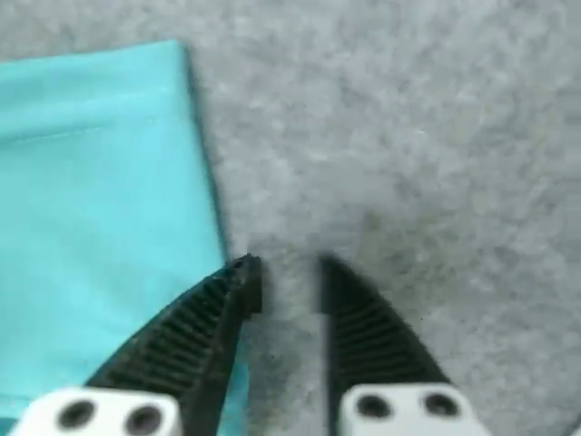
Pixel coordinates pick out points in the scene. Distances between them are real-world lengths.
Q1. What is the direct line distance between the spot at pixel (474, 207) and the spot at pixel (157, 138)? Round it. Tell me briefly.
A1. Somewhere around 9 centimetres.

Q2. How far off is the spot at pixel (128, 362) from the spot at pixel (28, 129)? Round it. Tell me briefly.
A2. 7 centimetres

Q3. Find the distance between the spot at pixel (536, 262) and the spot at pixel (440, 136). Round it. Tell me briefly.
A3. The distance is about 5 centimetres.

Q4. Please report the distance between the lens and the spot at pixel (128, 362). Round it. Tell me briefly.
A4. About 9 centimetres.

